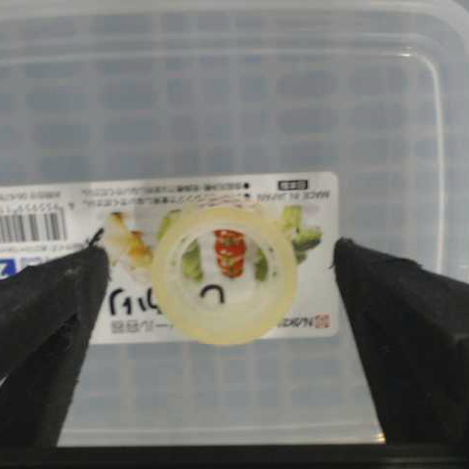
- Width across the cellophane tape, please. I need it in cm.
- 4.4cm
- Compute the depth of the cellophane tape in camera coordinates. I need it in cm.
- 19.0cm
